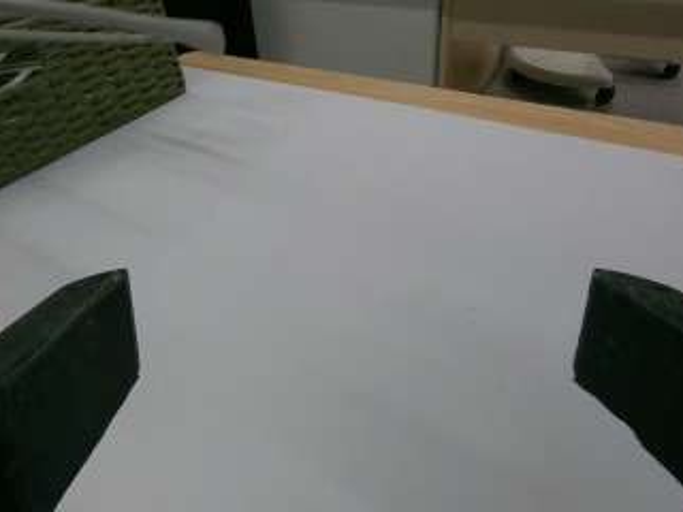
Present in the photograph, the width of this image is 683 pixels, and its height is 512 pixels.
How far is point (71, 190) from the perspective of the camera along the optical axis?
0.394m

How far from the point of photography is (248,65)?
61.3 centimetres

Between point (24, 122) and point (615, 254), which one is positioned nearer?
point (615, 254)

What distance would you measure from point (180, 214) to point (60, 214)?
0.350 feet

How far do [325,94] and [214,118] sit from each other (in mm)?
122

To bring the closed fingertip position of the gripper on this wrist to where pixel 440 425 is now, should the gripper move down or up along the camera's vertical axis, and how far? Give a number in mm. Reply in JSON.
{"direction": "down", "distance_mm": 72}

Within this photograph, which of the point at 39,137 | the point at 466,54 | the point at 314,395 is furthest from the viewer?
the point at 466,54

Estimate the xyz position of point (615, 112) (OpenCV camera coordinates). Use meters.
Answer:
(0.948, -0.499, 1.658)

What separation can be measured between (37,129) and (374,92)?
0.341 m

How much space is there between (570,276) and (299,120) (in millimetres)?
292

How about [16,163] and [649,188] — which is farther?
[16,163]

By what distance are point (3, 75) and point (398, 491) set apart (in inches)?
17.72

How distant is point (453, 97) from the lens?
494mm

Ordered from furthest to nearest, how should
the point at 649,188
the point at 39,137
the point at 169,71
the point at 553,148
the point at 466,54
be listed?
the point at 466,54 → the point at 169,71 → the point at 39,137 → the point at 553,148 → the point at 649,188

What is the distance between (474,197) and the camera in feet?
1.129

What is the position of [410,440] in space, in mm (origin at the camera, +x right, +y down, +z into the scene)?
(31, 84, 212)

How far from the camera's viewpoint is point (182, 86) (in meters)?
0.534

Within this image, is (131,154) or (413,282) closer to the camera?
(413,282)

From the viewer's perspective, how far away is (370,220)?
0.333 meters

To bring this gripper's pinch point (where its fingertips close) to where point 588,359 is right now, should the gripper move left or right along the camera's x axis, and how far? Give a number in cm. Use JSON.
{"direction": "right", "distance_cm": 4.5}

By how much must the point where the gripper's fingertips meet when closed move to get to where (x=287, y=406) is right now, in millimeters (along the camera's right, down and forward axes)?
(-29, 68, 115)

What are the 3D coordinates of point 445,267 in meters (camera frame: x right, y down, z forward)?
(0.064, 0.007, 0.293)

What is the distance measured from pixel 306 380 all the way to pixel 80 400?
0.572 feet

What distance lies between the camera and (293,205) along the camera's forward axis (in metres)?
0.353

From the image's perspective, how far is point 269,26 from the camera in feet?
5.570

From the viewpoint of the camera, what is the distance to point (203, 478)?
0.203m

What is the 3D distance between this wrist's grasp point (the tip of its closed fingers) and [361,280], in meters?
0.177
